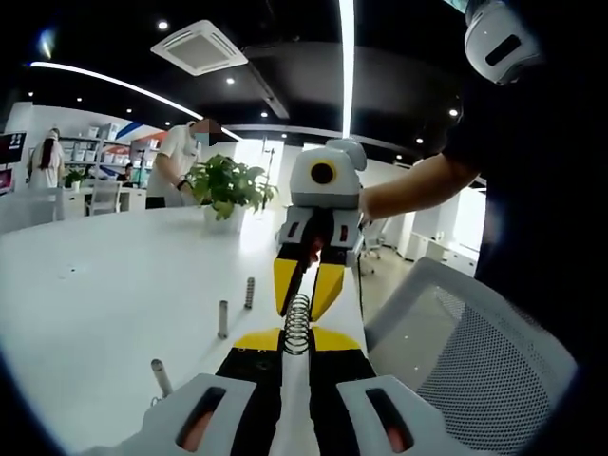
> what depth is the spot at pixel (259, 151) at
Somewhere near 17.5 ft.
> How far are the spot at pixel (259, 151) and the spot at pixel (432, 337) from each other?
roughly 19.3 ft
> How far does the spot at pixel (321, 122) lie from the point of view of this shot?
It's roughly 14.3 ft from the lens.
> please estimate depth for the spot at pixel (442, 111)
Approximately 7.6 ft.
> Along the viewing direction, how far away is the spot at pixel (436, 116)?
It's 8.3 ft away.
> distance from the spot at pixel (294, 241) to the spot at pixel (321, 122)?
About 16.6 ft apart.
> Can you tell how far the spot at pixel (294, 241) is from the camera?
Estimated at 0.6 ft.
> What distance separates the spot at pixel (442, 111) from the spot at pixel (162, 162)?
Somewhere around 13.2 ft.
